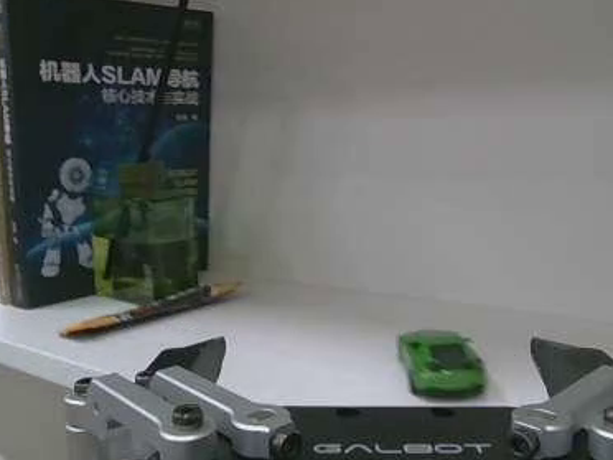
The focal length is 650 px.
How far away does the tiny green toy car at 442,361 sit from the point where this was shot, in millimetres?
318 millimetres

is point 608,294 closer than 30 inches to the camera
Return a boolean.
true

